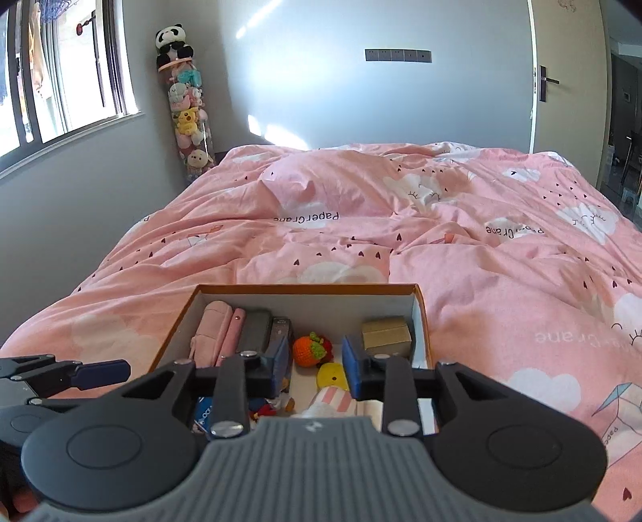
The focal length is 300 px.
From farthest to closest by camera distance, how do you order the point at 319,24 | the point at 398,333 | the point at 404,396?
1. the point at 319,24
2. the point at 398,333
3. the point at 404,396

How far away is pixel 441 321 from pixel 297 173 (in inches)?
21.94

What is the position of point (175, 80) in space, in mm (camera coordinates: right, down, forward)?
(-1007, -1362, 1662)

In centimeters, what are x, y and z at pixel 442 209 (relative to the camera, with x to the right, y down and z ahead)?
(31.3, -15.1, 69.2)

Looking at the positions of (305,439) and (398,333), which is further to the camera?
(398,333)

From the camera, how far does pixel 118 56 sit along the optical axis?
1.266 metres

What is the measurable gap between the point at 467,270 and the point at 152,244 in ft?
2.114

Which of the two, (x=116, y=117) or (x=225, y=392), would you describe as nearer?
(x=225, y=392)

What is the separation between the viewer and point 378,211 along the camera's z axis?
716 mm

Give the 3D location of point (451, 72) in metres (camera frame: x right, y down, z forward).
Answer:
(0.889, -1.308, 1.518)

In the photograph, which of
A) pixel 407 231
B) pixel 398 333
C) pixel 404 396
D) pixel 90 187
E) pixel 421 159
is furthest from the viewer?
pixel 90 187

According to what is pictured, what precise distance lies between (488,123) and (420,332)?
2004mm

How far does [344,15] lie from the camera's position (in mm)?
1439

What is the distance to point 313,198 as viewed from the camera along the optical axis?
0.757 metres

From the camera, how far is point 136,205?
5.515ft

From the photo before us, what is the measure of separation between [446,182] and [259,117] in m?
1.653

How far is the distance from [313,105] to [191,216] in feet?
5.043

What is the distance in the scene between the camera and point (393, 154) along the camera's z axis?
1.051 meters

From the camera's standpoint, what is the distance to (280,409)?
1.078 feet

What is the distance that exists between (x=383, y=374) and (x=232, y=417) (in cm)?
5.3

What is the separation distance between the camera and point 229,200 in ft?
2.567

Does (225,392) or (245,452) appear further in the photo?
(225,392)

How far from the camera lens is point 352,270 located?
514 millimetres
